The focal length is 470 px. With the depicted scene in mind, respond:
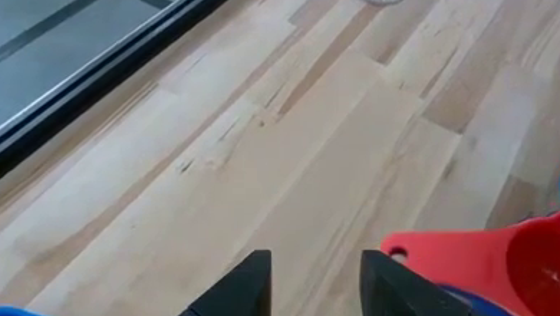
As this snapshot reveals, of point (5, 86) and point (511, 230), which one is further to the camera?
point (5, 86)

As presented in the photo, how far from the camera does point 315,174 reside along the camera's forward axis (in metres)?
0.357

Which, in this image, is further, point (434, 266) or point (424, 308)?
point (434, 266)

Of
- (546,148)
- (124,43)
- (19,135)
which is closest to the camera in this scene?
(19,135)

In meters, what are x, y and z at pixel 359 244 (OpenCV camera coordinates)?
(0.055, 0.060, 0.318)

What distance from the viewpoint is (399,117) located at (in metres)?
0.399

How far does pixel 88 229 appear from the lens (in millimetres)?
319

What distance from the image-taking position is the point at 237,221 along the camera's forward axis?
1.074ft

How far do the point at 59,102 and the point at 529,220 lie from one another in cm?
34.6

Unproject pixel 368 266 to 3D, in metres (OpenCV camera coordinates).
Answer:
(0.019, 0.023, 0.099)

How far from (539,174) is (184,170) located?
0.277 m

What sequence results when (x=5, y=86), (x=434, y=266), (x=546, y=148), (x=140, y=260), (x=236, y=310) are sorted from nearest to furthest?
(x=236, y=310), (x=434, y=266), (x=140, y=260), (x=546, y=148), (x=5, y=86)

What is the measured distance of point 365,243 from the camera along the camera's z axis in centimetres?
31.9

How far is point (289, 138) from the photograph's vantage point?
37.9 centimetres

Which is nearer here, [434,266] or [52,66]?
[434,266]

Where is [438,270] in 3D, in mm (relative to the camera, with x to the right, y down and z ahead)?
(86, 61, 249)

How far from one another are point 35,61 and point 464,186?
1791 millimetres

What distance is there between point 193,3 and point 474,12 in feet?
0.967

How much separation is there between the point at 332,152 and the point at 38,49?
1.766 m

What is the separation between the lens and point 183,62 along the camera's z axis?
43.5 centimetres

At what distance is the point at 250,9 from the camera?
0.493 metres

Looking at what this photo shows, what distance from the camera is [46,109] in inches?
14.50

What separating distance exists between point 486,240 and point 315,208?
0.393ft
